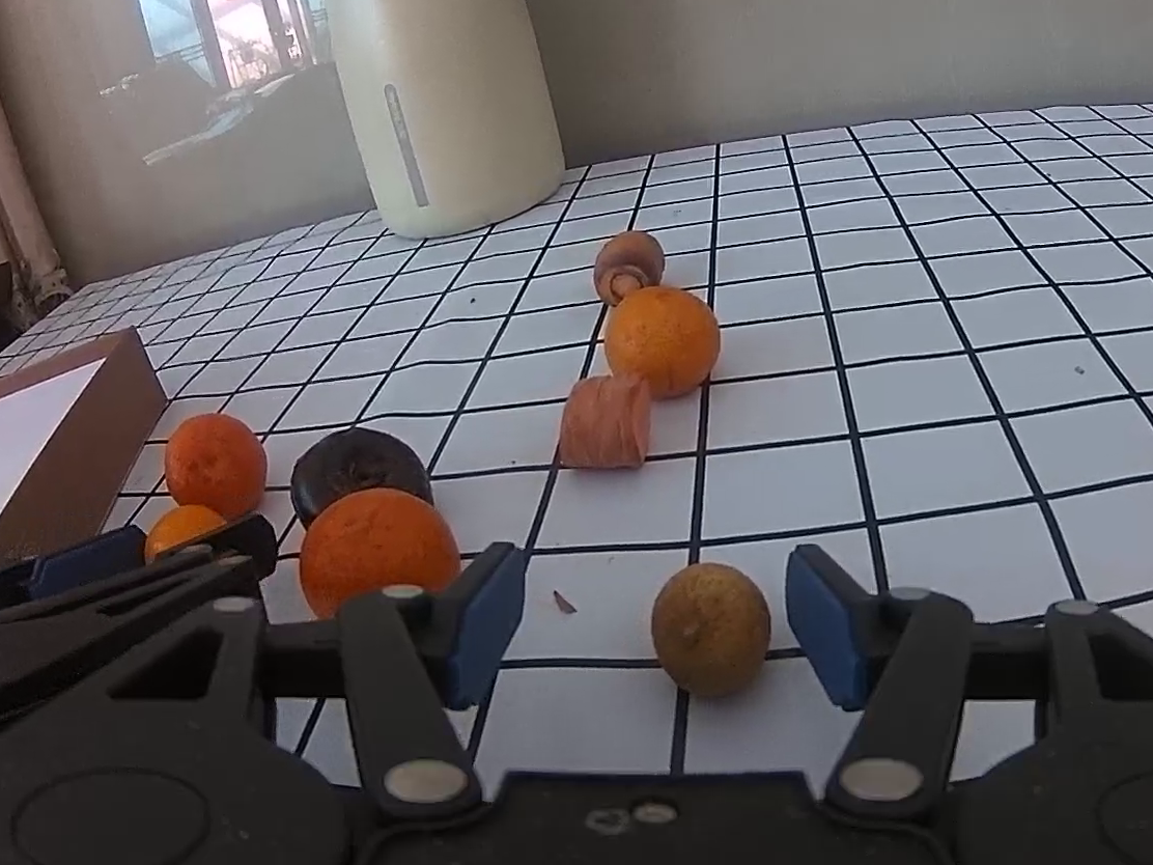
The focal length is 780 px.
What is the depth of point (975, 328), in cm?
26.8
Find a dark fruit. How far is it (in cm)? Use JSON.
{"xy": [349, 462], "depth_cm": 22.0}
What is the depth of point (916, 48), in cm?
51.0
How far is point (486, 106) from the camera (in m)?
0.444
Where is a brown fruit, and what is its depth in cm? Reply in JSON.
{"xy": [712, 621], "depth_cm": 15.2}
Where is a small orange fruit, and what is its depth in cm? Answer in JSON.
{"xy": [661, 331], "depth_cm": 25.2}
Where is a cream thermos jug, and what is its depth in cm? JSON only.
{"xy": [429, 26], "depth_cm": 41.3}
